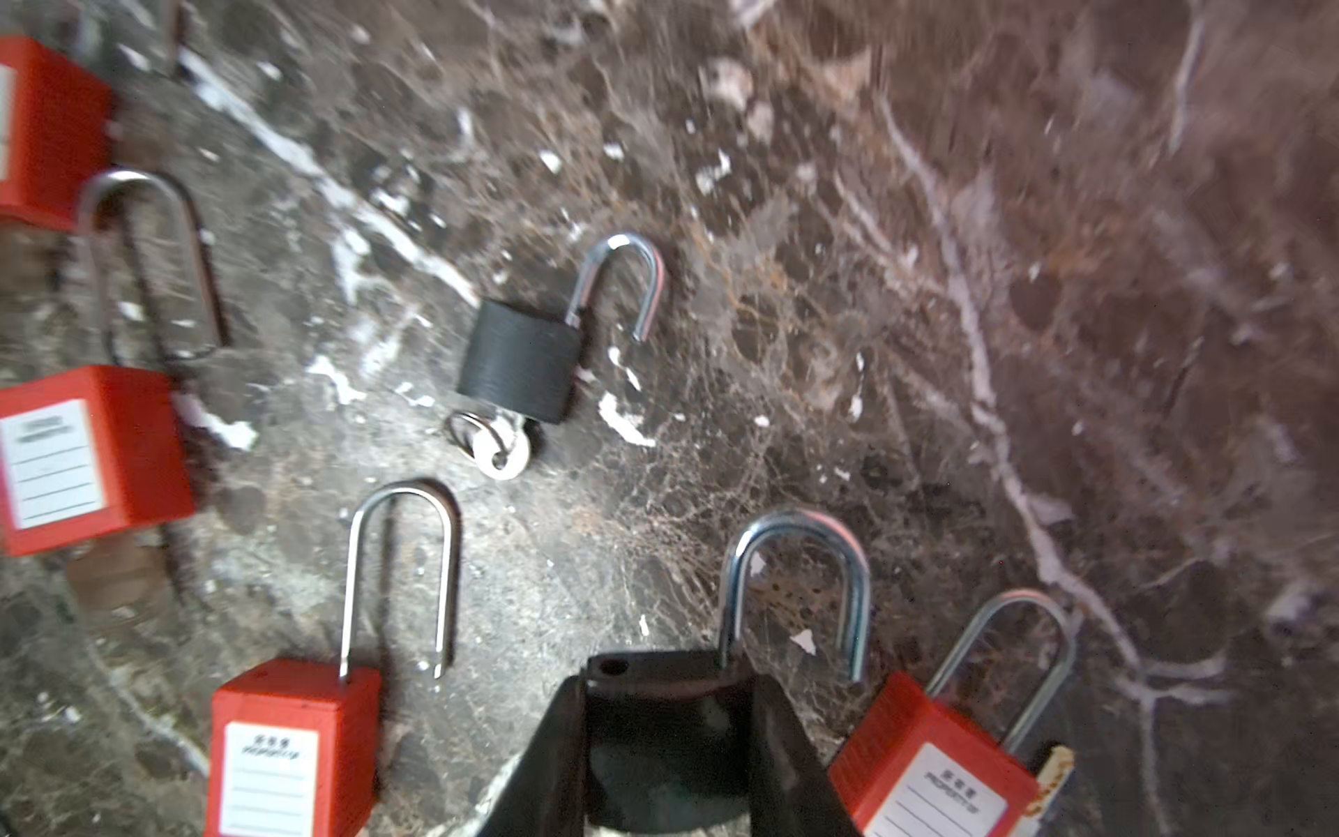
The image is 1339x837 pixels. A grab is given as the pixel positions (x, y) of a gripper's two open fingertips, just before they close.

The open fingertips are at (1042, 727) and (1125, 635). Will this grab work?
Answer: No

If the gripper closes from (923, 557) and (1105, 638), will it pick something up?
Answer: Yes

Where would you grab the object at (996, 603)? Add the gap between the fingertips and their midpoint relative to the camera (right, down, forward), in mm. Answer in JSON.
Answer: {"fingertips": [[1007, 540], [1010, 661]], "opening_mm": 35, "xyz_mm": [104, 48, 143]}

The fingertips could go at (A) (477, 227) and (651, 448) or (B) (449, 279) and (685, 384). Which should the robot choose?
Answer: B

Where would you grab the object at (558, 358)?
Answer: [[438, 291], [692, 384]]

